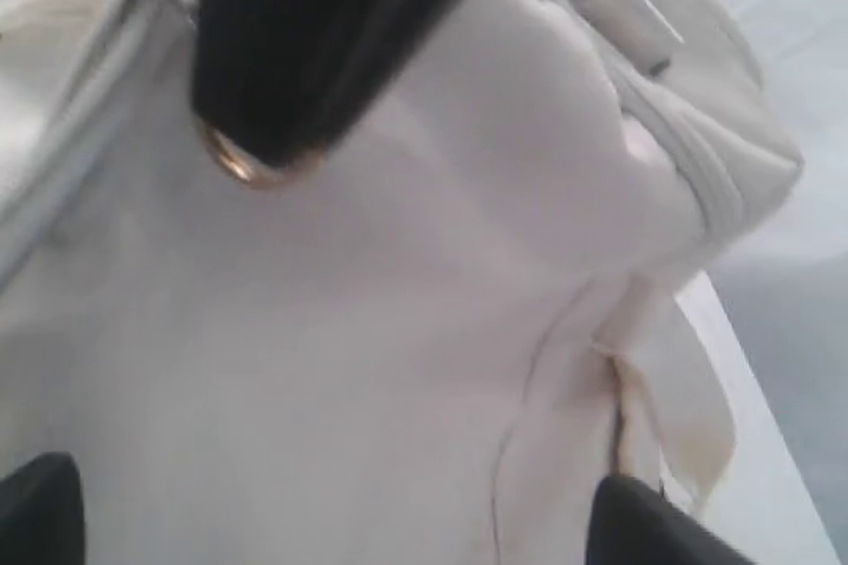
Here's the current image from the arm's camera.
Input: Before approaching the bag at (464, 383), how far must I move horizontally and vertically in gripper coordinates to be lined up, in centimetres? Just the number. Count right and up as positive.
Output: [5.3, -6.5]
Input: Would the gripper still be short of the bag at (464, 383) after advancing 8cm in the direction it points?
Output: Yes.
